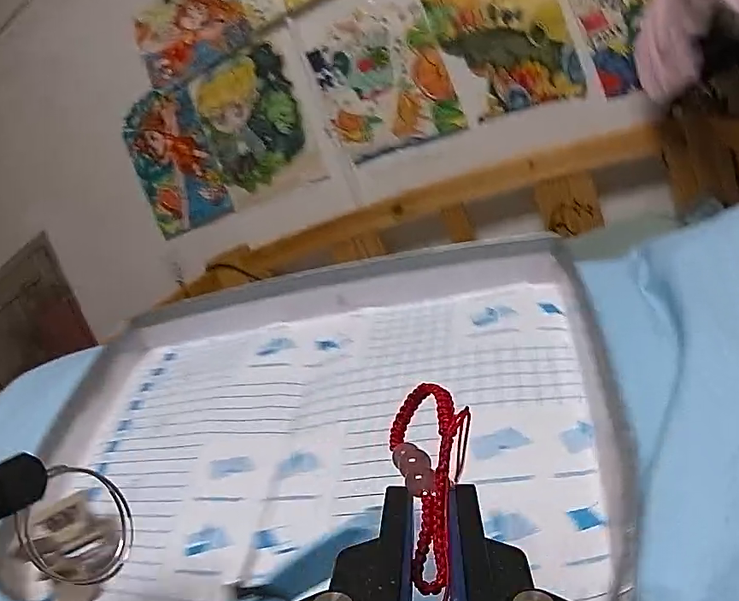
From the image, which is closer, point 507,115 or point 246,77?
point 507,115

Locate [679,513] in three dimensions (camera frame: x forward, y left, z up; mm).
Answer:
(150, -108, -72)

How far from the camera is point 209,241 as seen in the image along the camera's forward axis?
1.272 meters

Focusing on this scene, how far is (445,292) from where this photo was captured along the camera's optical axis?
13.41 inches

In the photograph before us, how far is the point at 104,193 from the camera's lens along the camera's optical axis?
4.311 feet

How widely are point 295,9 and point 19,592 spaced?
1112 millimetres

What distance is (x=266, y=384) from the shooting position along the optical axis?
0.321 m

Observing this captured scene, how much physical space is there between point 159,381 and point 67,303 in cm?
141.5

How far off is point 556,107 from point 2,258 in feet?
5.874

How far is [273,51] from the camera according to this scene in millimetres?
1052

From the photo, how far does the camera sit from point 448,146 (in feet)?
3.377

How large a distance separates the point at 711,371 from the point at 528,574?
0.170m

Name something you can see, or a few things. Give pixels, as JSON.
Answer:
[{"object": "red braided bracelet", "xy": [430, 468]}, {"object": "thin wire hoop", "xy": [78, 523]}]

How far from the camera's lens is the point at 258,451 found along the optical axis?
0.906ft

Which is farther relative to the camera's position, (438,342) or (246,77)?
(246,77)

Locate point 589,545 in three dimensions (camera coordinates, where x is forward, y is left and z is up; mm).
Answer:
(171, -83, -92)

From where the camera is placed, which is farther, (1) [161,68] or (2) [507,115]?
(1) [161,68]

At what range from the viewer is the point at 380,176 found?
1.093 metres
